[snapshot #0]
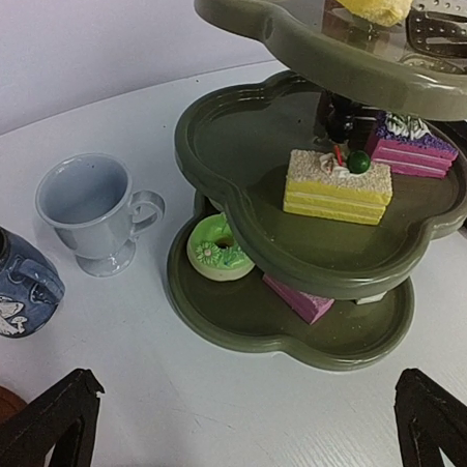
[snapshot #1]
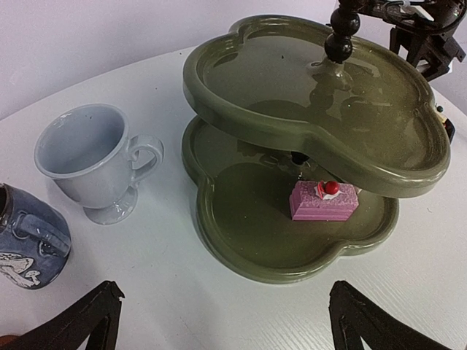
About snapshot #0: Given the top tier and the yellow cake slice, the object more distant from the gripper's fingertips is the yellow cake slice.
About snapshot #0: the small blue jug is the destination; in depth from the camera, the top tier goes farther
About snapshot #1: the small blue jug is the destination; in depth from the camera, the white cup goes closer
